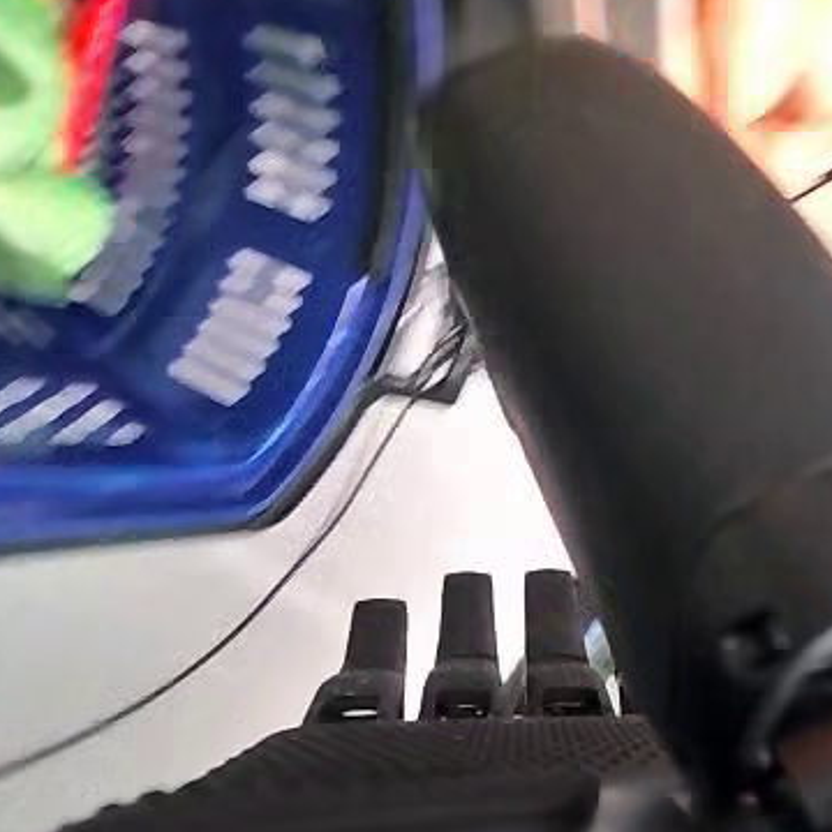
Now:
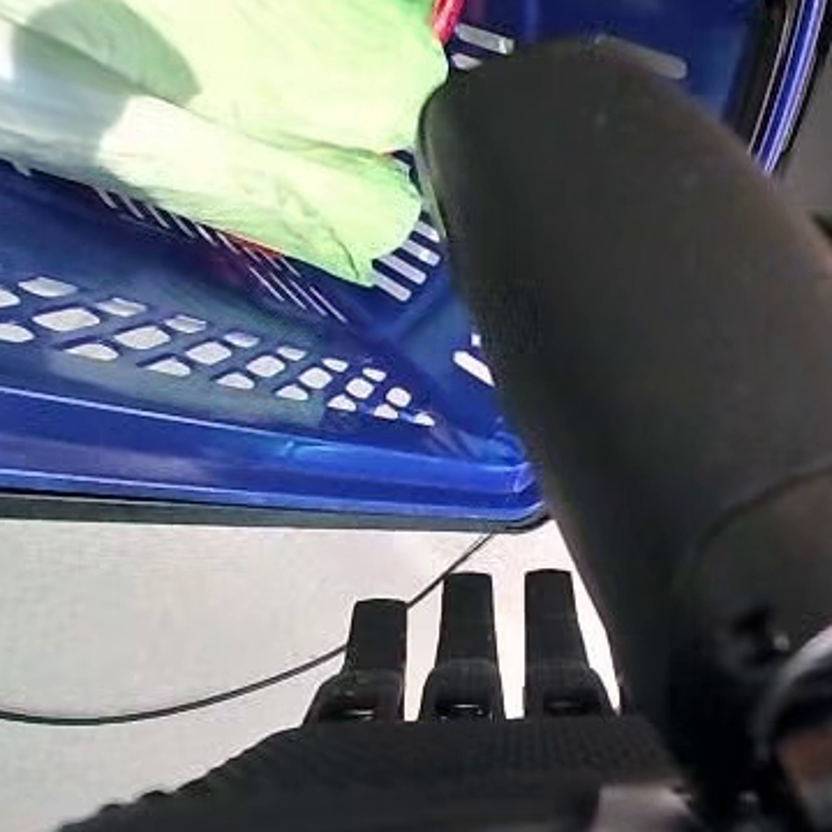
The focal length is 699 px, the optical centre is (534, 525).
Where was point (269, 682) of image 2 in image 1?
[92, 723]
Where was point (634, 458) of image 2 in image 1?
on the gripper
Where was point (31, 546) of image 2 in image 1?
out of view
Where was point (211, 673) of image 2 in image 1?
[19, 725]
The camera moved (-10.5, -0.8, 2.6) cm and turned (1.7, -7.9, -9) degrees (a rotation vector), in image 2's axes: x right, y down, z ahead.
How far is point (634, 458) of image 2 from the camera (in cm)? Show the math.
In image 1: it moves with the camera, so can't triangulate
Depth by eye: about 6.1 cm
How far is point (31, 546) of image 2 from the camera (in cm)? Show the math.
In image 1: out of view, so can't triangulate
Depth by eye: about 55.4 cm
